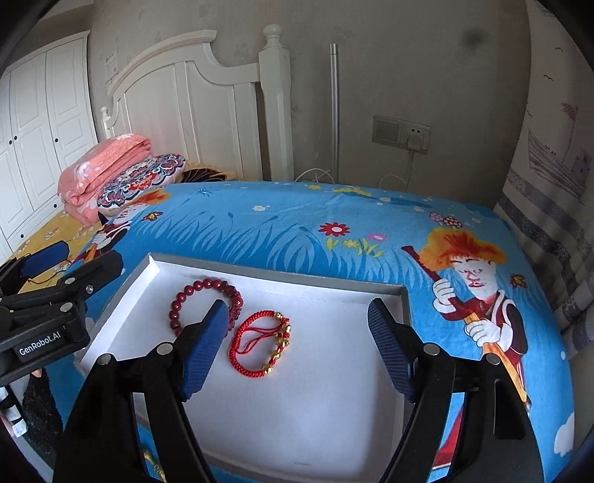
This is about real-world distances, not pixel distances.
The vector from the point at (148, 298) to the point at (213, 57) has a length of 0.864m.
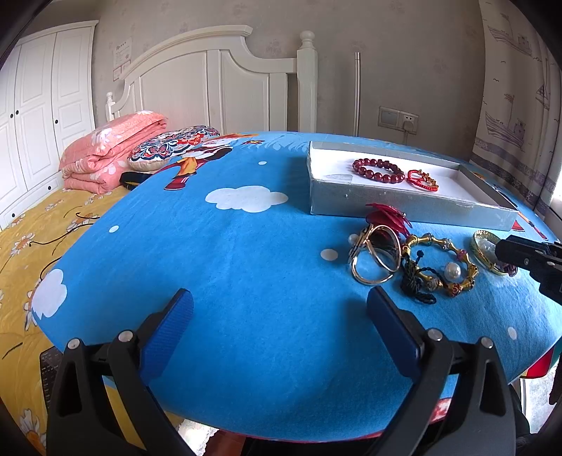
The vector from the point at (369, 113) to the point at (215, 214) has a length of 0.837m.
